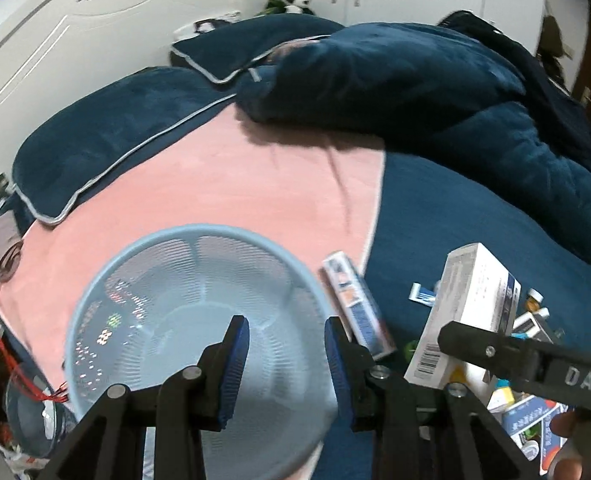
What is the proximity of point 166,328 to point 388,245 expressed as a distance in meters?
0.296

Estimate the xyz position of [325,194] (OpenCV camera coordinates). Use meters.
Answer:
(0.046, -0.072, 0.406)

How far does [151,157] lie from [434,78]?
0.524 metres

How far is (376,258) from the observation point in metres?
0.331

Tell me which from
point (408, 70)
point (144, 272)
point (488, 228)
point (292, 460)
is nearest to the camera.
point (292, 460)

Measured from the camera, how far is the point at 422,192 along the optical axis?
429 millimetres

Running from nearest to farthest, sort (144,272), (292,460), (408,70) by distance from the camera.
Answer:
(292,460) < (144,272) < (408,70)

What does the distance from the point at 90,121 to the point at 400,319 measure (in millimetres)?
649

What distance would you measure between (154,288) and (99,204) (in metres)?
0.226

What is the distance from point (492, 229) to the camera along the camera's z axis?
1.252ft

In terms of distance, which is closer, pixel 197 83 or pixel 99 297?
pixel 99 297

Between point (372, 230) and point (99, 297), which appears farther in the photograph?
point (372, 230)

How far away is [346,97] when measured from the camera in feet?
1.222

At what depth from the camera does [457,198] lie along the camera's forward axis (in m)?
0.426

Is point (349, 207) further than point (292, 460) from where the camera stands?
Yes

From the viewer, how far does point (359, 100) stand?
0.376 metres

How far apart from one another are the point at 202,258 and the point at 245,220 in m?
0.116

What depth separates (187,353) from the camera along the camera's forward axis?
22.0 cm

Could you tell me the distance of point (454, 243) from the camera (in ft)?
1.162

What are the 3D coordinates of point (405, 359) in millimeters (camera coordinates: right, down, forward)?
(120, 127, 243)

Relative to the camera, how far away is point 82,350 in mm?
167

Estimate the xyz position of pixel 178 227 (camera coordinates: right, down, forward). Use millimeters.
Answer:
(-117, -14, 244)

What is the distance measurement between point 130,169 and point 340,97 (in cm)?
38.6
